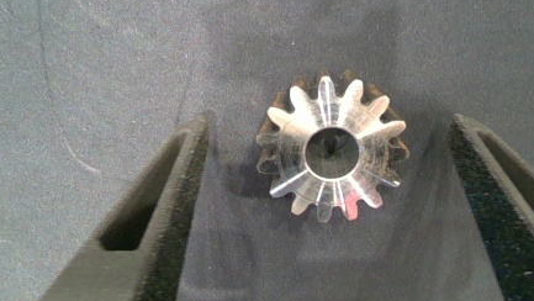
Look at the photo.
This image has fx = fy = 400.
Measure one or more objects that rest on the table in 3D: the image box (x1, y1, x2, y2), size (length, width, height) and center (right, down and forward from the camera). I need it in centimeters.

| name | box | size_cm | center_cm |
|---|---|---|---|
| silver metal gear | [257, 72, 408, 222] | [4.0, 3.9, 2.5] | [1.9, -0.4, 12.1] |

